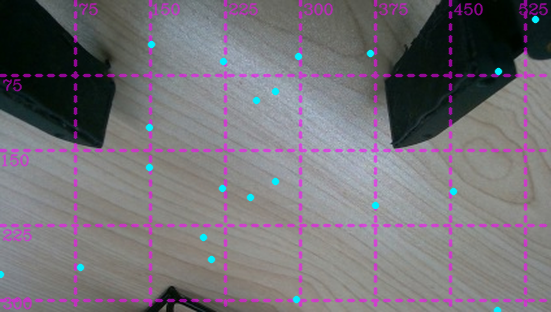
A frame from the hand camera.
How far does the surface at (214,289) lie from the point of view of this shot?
Approx. 0.140 metres
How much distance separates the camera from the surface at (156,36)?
Approx. 0.087 metres
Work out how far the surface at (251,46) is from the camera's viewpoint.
Approx. 0.089 metres
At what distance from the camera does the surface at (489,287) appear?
Approx. 0.141 metres
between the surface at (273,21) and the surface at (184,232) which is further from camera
The surface at (184,232)
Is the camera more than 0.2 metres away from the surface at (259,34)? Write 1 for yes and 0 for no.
0
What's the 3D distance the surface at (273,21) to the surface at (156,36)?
Approx. 0.037 metres
